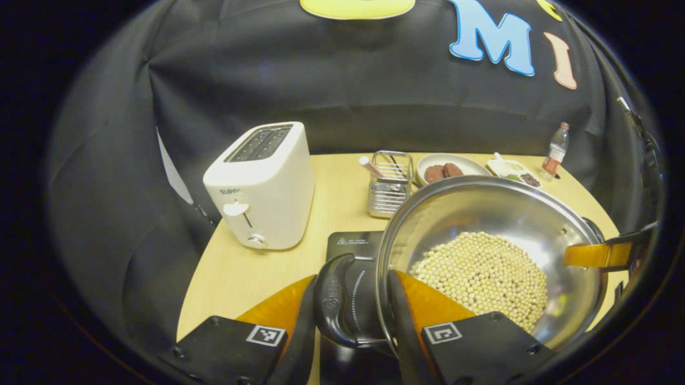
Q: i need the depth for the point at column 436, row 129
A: roughly 56.5 centimeters
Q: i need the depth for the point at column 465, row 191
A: roughly 22.0 centimeters
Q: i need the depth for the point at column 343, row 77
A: roughly 46.8 centimeters
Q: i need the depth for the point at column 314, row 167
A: roughly 58.9 centimeters
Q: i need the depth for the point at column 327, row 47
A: roughly 40.6 centimeters
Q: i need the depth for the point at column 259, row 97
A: roughly 50.0 centimeters
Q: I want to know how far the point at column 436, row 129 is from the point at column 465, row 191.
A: roughly 43.2 centimeters
